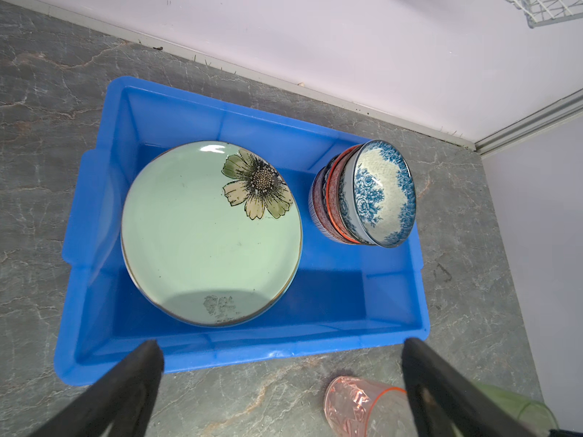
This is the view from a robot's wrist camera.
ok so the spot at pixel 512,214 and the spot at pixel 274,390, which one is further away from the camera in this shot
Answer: It's the spot at pixel 512,214.
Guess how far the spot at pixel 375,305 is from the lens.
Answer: Estimated at 0.372 metres.
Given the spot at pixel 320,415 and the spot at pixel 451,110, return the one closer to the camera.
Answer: The spot at pixel 320,415 is nearer.
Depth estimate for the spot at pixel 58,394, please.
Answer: Roughly 0.223 metres from the viewpoint.
